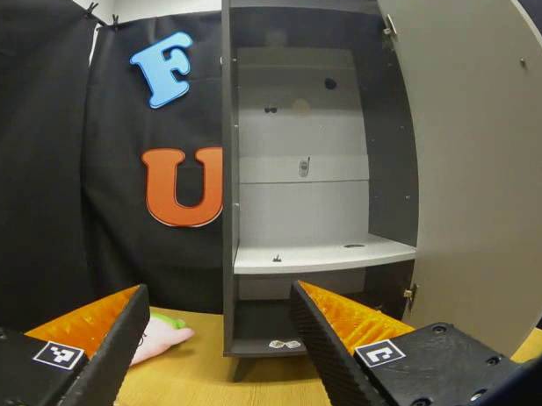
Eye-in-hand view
- the spot at (x=198, y=6) distance from lens: 120 cm
- the cabinet at (x=316, y=109) distance from viewpoint: 69 cm
- the spot at (x=337, y=250) distance to camera: 53 cm
- measured distance the cabinet at (x=316, y=109) to the spot at (x=337, y=250): 41 cm
- the spot at (x=184, y=24) distance from viewpoint: 87 cm
- the spot at (x=102, y=23) depth: 80 cm
- depth of the spot at (x=122, y=245): 85 cm
- the spot at (x=426, y=270) depth (from camera): 41 cm
